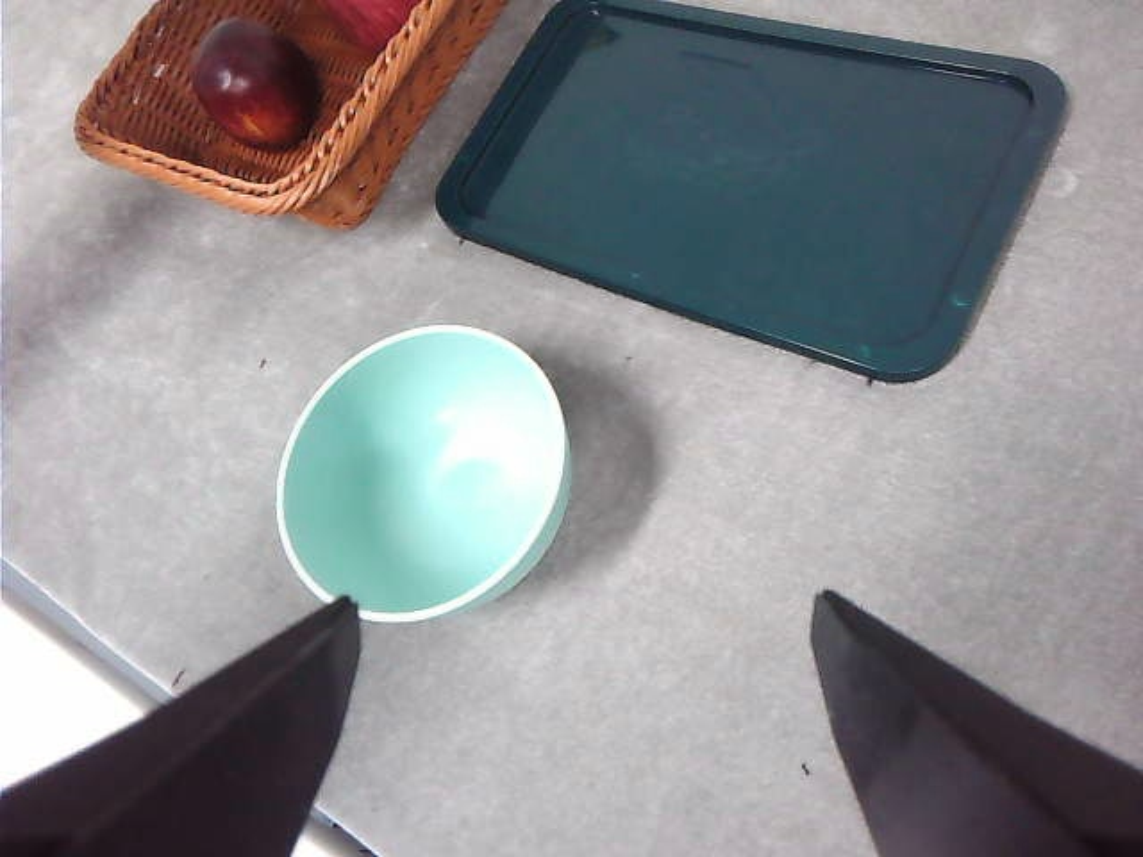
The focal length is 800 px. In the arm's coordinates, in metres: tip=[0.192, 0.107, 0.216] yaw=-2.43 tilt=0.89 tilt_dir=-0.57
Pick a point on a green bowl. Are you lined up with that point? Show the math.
Green bowl: at (425, 472)
Going straight down, the gripper lands at: (759, 744)
Gap right in the picture ≈ -0.140 m
Gap up in the picture ≈ 0.118 m
Picture right, in the arm's axes = (cos(yaw), sin(yaw)) = (cos(-2.43), sin(-2.43)) = (-0.757, -0.653)
Picture up, in the arm's axes = (-sin(yaw), cos(yaw)) = (0.653, -0.757)
Move = gap right × picture right + gap up × picture up = -0.140 × (-0.757, -0.653) + 0.118 × (0.653, -0.757) = (0.183, 0.002) m
Goal = tip + move = (0.192, 0.107) + (0.183, 0.002) = (0.375, 0.109) m
Length of the move = √(0.183² + 0.002²) = 0.183 m
Lined up (within 0.02 m)? 0.183 ≥ 0.02, so no
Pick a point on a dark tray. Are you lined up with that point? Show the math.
Dark tray: at (759, 179)
Going straight down, the gripper lands at: (759, 744)
Gap right in the picture ≈ 0.023 m
Gap up in the picture ≈ 0.244 m
Picture right, in the arm's axes = (cos(yaw), sin(yaw)) = (cos(-2.43), sin(-2.43)) = (-0.757, -0.653)
Picture up, in the arm's axes = (-sin(yaw), cos(yaw)) = (0.653, -0.757)
Move = gap right × picture right + gap up × picture up = 0.023 × (-0.757, -0.653) + 0.244 × (0.653, -0.757) = (0.142, -0.200) m
Goal = tip + move = (0.192, 0.107) + (0.142, -0.200) = (0.334, -0.093) m
Length of the move = √(0.142² + (-0.200)²) = 0.245 m
Lined up (within 0.02 m)? 0.245 ≥ 0.02, so no
